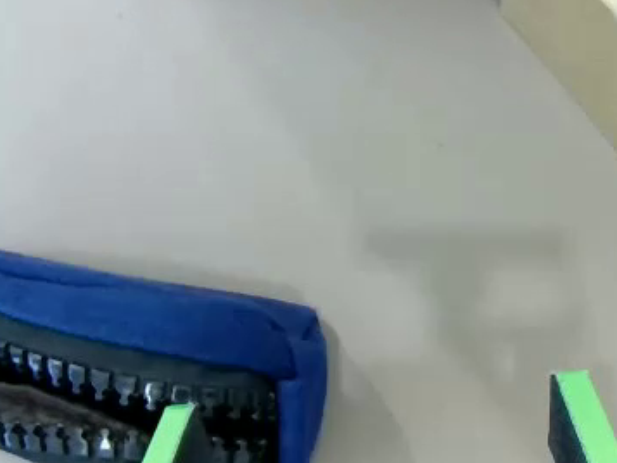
**how much further is the table at [330, 63] than the blue pouch at [73, 355] from the cam**
0.092 m.

**Less than 0.4 m between the lens and the spot at pixel [158, 206]?**
Yes.

**What depth does the camera see the spot at pixel [147, 263] at?**
0.273 m.

**Between the spot at pixel [101, 337] and the spot at pixel [572, 244], which is further from where the shot was taken?**
The spot at pixel [572, 244].

